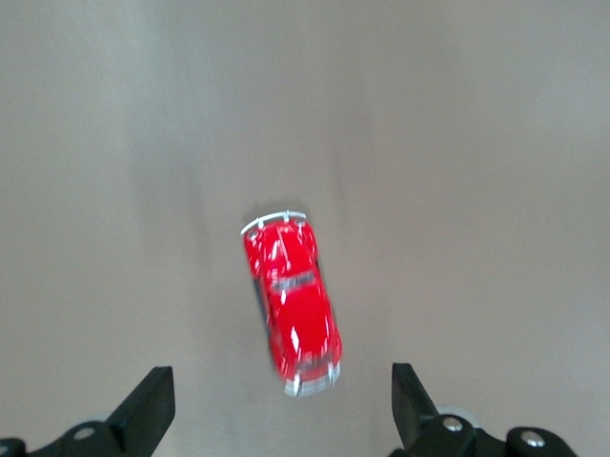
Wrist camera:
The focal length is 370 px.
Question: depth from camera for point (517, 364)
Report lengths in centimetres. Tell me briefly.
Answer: The depth is 28.8 cm.

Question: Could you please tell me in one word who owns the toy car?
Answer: Unknown

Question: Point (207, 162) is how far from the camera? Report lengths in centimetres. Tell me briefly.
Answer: Estimated at 24.1 cm.

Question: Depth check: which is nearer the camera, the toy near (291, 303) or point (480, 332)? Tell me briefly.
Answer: The toy near (291, 303) is the nearer one.

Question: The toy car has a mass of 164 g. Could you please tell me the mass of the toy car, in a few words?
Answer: It is 164 g.

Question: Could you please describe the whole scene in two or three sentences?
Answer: A shiny red toy car with silvery bumpers sits on a plain, greyish surface, seen from above. Two black gripper fingers reach in from the bottom corners of the photo. The rest of the surface is empty.

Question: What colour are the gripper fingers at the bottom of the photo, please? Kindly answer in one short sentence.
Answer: The gripper fingers are black.

